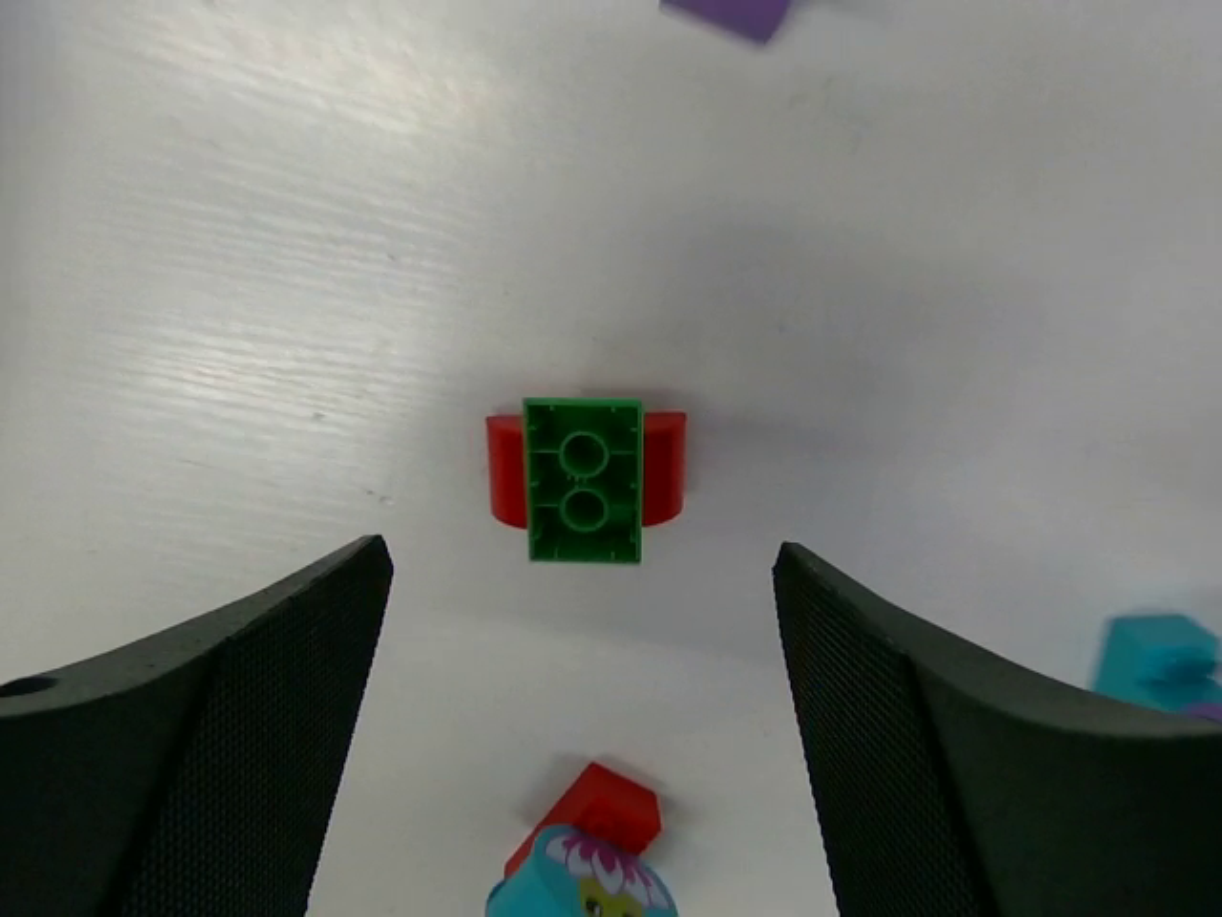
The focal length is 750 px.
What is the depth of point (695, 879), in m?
0.314
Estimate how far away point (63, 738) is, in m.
0.063
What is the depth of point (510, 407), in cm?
23.8
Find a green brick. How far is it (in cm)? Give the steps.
Location: (583, 440)
Endpoints: (583, 400), (583, 560)
Apparent size = 560 − 400 = 160 px
True size ≈ 4.6 cm
Depth = focal length × true size ÷ apparent size = 750 × 4.6 ÷ 160 = 21.6 cm
